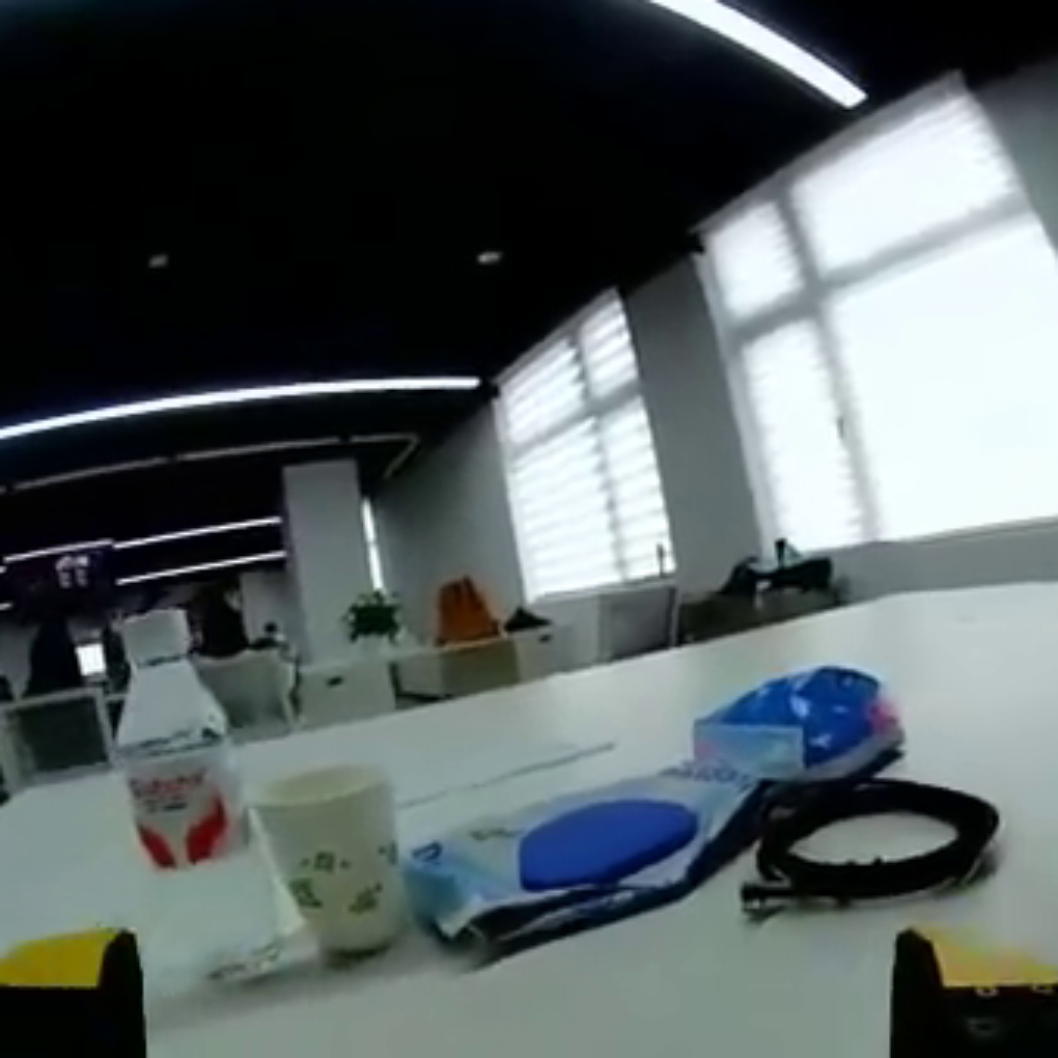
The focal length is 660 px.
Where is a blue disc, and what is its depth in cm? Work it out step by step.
Location: (602, 841)
Edges: (521, 849), (692, 836)
Apparent size = sqrt((692 - 521)**2 + (849 - 836)**2) = 171 px
Actual size ~ 9.6 cm
Depth = focal length * actual size / apparent size = 660 * 9.6 / 171 = 37.1 cm
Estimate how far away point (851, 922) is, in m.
0.237
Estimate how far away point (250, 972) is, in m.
0.271
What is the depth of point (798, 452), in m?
2.739
